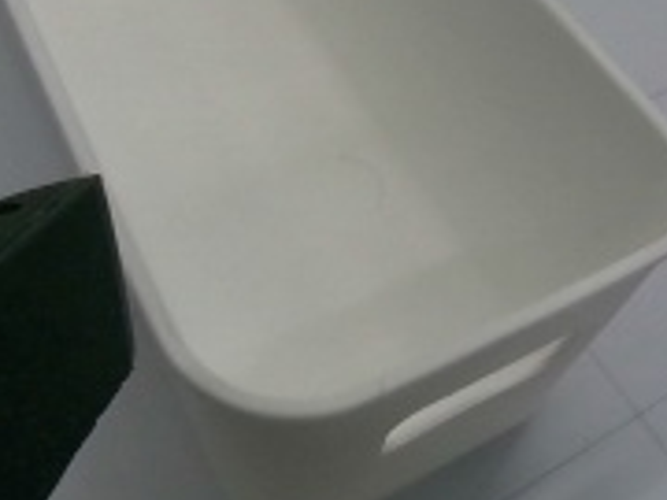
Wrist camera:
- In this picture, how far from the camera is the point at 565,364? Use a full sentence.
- The distance from the camera to the point at 565,364 comes out to 0.175 meters.
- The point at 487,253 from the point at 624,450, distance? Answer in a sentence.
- The straight-line distance between the point at 487,253 and the point at 624,450 is 0.065 meters.
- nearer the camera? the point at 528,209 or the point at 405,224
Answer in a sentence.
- Between the point at 405,224 and the point at 528,209, the nearer to the camera turns out to be the point at 528,209.
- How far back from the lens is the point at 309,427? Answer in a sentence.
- The point at 309,427 has a depth from the camera of 0.114 meters.
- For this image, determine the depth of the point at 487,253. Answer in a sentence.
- By my estimate, the point at 487,253 is 0.222 meters from the camera.
